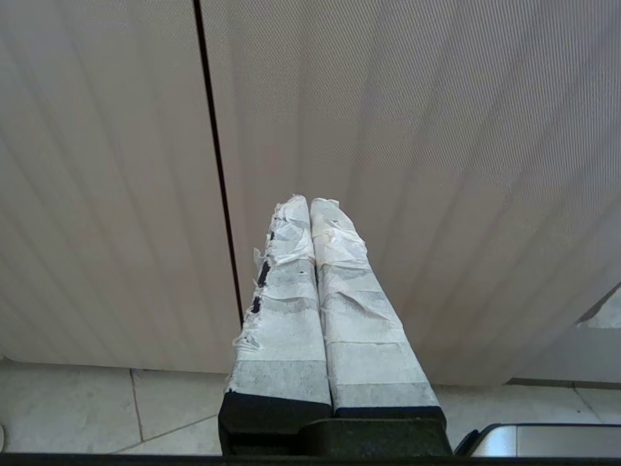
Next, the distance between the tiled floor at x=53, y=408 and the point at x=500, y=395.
0.738 m
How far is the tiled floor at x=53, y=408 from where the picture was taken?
0.649 m
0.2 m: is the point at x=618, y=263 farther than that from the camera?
yep
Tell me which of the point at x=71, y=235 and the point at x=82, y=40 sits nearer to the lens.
the point at x=82, y=40
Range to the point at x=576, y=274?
0.435 m
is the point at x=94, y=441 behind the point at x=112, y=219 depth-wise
yep
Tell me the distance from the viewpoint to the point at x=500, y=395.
0.718 m
